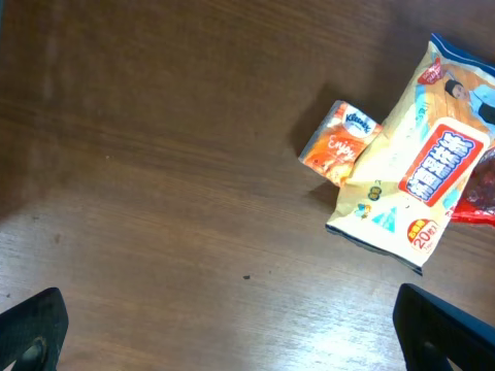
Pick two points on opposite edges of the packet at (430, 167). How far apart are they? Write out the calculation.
Actual span ~ 21.3 cm
Endpoints: (380, 252), (492, 66)
Apparent span = sqrt((492 - 380)**2 + (252 - 66)**2) = 217 px
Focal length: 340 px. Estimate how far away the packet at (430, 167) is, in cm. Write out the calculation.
Depth = focal length * actual span / apparent span = 340 * 21.3 / 217 = 33.4 cm
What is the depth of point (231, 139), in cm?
35.9
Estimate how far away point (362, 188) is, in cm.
35.4
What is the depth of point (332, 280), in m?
0.40
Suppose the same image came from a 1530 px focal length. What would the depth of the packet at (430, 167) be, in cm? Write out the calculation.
Depth = focal length * actual span / apparent span = 1530 * 21.3 / 217 = 150.2 cm
